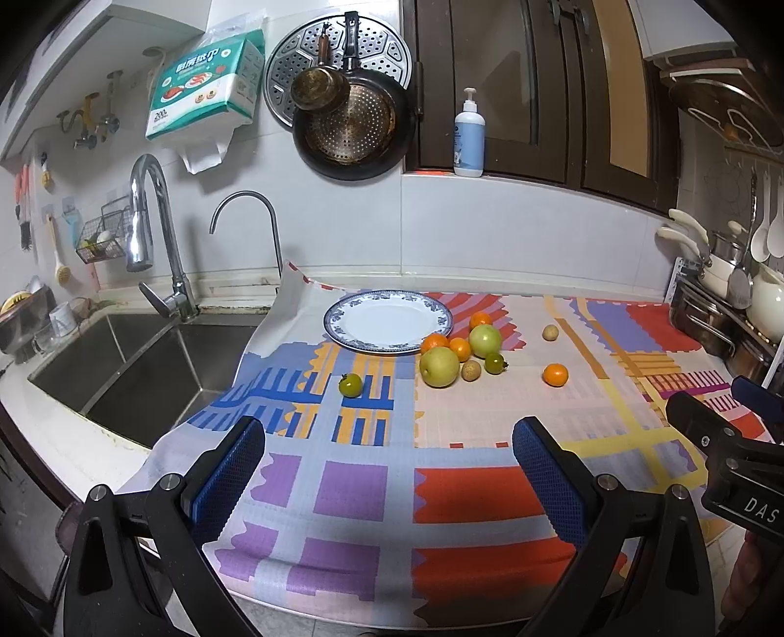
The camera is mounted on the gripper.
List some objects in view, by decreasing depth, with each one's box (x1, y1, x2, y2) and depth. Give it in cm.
blue white oval plate: [324, 290, 453, 354], 52.1 cm
orange tangerine: [469, 312, 492, 330], 46.5 cm
white blue pump bottle: [454, 87, 485, 177], 45.8 cm
black frying pan: [293, 11, 416, 181], 43.9 cm
orange tangerine: [449, 337, 472, 363], 40.8 cm
green apple: [469, 324, 503, 359], 40.3 cm
orange tangerine: [420, 333, 449, 354], 40.1 cm
green tomato: [485, 352, 508, 375], 38.4 cm
green apple: [419, 346, 460, 388], 35.7 cm
orange tangerine: [542, 364, 568, 387], 35.5 cm
green tomato: [339, 373, 363, 398], 35.2 cm
chrome faucet: [125, 154, 199, 321], 31.7 cm

